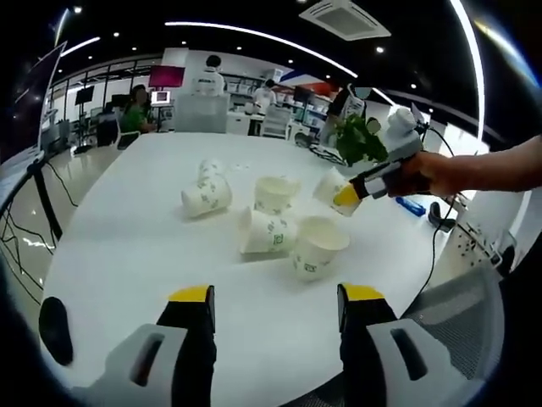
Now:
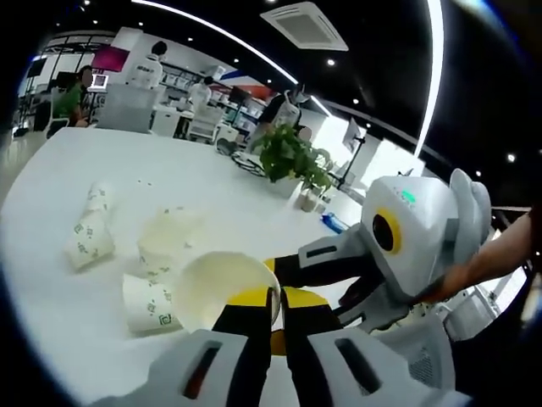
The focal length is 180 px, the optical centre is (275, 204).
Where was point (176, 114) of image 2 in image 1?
[246, 118]
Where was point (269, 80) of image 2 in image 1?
[328, 76]
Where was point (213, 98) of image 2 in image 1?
[278, 100]
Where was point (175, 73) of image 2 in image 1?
[235, 81]
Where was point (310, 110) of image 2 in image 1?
[374, 101]
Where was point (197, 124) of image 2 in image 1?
[269, 124]
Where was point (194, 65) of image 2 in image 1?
[251, 71]
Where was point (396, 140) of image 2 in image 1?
[460, 123]
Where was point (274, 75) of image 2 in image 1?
[331, 70]
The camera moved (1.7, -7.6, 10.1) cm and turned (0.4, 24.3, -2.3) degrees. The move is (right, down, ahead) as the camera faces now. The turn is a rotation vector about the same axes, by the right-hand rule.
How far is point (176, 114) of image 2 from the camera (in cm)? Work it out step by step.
In image 1: (246, 118)
Lens distortion: too large to triangulate
Depth ≈ 196.1 cm
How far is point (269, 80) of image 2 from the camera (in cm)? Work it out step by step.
In image 1: (328, 76)
Lens distortion: too large to triangulate
Depth ≈ 425.4 cm
